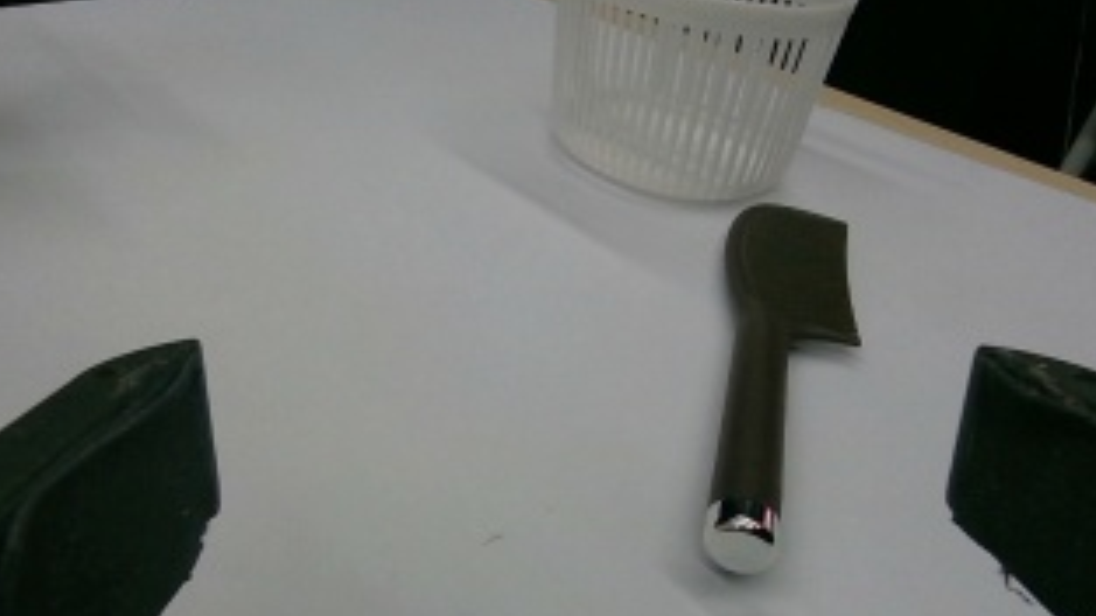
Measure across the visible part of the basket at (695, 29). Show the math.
Real span ≈ 12.3 cm
Opposite edges: (558, 50), (835, 50)
Span in the image = 835 − 558 = 277 px
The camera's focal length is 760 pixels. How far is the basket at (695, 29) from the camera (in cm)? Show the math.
Distance = focal length × real span ÷ span in the image = 760 × 12.3 ÷ 277 = 33.7 cm
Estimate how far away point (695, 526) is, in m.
0.212
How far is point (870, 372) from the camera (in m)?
0.272
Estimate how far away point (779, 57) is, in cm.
32.0
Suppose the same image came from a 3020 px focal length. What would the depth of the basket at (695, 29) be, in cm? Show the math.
Distance = focal length × real span ÷ span in the image = 3020 × 12.3 ÷ 277 = 134.1 cm
